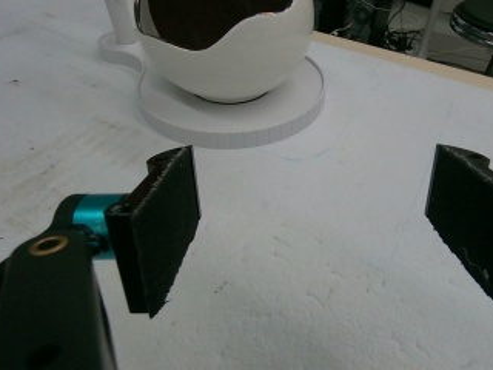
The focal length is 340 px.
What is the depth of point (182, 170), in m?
0.103
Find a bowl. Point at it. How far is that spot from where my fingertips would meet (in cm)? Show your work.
Where the fingertips would meet: pixel (312, 210), depth: about 11.2 cm
Bowl: pixel (228, 60), depth: about 22.0 cm
Forward = object depth - fingertip depth = 22.0 - 11.2 = 10.8 cm
Right of the fingertips: about -4.6 cm
Down from the fingertips: about -9.1 cm
Distance = sqrt(forward^2 + right^2 + down^2) = sqrt(10.8^2 + (-4.6)^2 + (-9.1)^2) = 14.9 cm
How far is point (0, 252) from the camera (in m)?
0.185
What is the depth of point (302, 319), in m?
0.163
